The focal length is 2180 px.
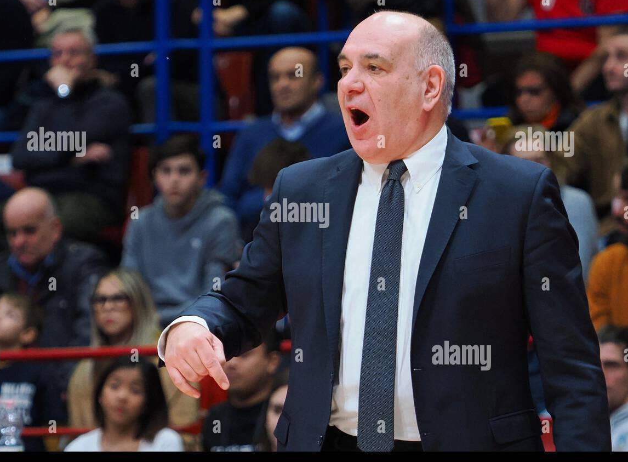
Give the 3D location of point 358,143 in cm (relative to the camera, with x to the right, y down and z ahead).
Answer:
(8, -15, 381)

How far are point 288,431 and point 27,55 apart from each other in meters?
7.48

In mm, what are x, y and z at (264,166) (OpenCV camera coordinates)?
(-190, -250, 8422)

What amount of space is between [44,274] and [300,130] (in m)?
1.20

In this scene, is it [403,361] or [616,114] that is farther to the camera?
[616,114]

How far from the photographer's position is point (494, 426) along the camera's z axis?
356 centimetres

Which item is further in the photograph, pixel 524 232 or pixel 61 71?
pixel 61 71

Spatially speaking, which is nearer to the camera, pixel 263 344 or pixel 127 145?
pixel 263 344

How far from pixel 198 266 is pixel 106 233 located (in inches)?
45.3

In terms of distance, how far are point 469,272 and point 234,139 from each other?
6603 millimetres

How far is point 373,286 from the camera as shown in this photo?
12.1 feet

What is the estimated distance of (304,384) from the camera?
12.2 ft

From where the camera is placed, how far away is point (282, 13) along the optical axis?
34.9 ft

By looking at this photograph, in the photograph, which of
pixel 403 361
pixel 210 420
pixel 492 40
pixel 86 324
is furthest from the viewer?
pixel 492 40

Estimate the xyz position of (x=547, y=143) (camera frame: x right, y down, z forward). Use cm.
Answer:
(88, -33, 823)

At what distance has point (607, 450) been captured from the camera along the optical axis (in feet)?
11.8

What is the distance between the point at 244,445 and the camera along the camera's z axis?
23.0ft

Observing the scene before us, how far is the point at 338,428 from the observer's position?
146 inches

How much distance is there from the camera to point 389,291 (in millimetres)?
3669

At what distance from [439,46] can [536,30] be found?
5.97 metres

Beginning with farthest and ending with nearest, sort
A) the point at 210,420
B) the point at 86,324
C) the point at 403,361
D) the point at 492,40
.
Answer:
the point at 492,40 > the point at 86,324 > the point at 210,420 > the point at 403,361

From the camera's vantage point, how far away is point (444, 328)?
3.58 meters

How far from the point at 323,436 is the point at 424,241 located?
38 cm
